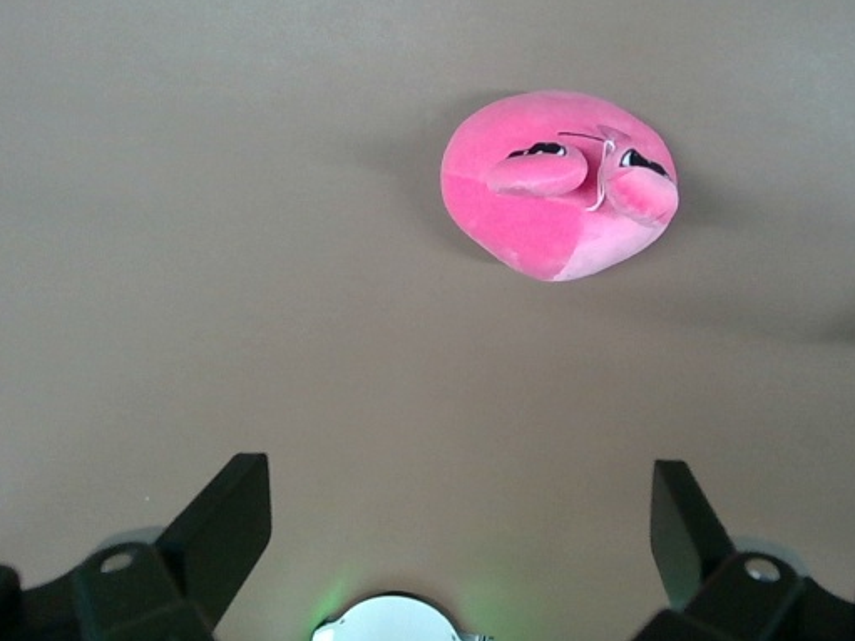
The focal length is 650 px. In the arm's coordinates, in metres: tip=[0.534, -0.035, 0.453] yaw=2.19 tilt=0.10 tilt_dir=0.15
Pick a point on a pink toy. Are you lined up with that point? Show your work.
Pink toy: pixel (558, 181)
Going straight down, the gripper lands at: (508, 257)
Error right in the picture ≈ 0.034 m
Error up in the picture ≈ 0.064 m
Picture right, in the arm's axes = (cos(yaw), sin(yaw)) = (cos(2.19), sin(2.19)) = (-0.580, 0.814)
Picture up, in the arm's axes = (-sin(yaw), cos(yaw)) = (-0.814, -0.580)
Move = error right × picture right + error up × picture up = 0.034 × (-0.580, 0.814) + 0.064 × (-0.814, -0.580) = (-0.072, -0.009) m
New position = tip + move = (0.534, -0.035) + (-0.072, -0.009) = (0.462, -0.044) m
Distance to move = √((-0.072)² + (-0.009)²) = 0.073 m
Lined up (within 0.02 m)? 0.073 ≥ 0.02, so no
